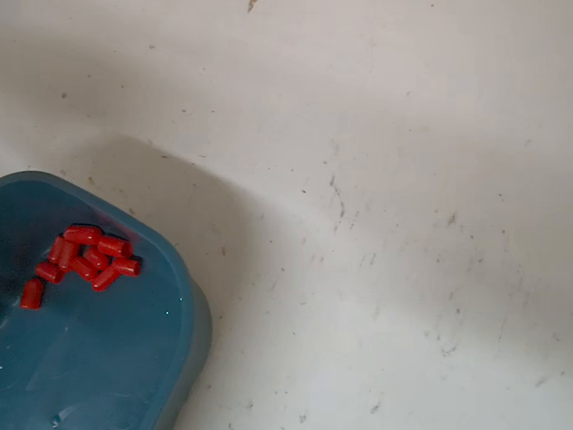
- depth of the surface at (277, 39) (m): 0.322
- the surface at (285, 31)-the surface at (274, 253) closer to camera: surface at (274, 253)
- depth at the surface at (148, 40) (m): 0.340
